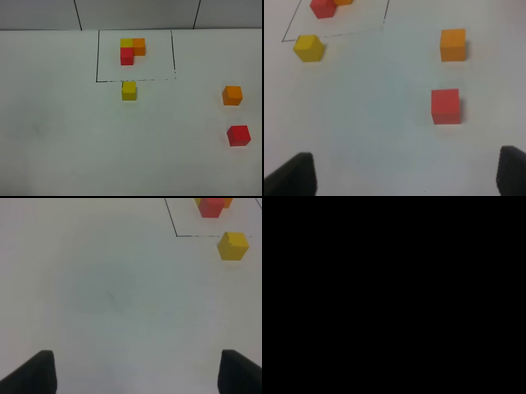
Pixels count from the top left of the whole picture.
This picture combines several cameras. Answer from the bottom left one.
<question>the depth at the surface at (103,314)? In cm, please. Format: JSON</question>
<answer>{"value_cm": 39.7}</answer>
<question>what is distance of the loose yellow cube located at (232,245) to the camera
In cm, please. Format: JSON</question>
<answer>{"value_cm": 46.8}</answer>
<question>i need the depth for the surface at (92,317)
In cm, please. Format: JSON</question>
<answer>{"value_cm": 39.2}</answer>
